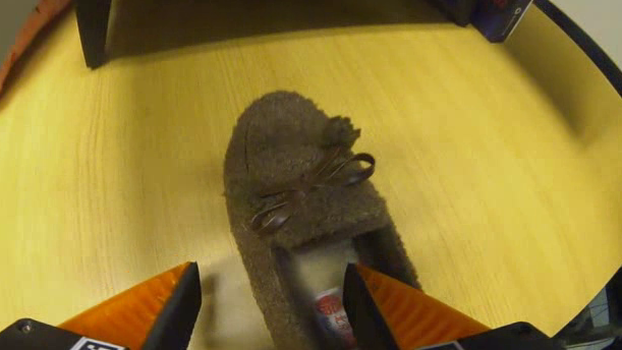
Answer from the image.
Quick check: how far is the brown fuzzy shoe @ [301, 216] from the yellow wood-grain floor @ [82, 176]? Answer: 17.9 centimetres.
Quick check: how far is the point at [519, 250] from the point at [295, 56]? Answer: 29.4 centimetres.
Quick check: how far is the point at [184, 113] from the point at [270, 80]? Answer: 8.3 centimetres.
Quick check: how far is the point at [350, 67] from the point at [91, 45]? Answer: 25.5 centimetres.
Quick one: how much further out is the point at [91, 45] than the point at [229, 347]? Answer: 5.4 centimetres.
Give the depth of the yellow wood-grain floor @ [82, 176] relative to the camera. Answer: 20.6 centimetres.
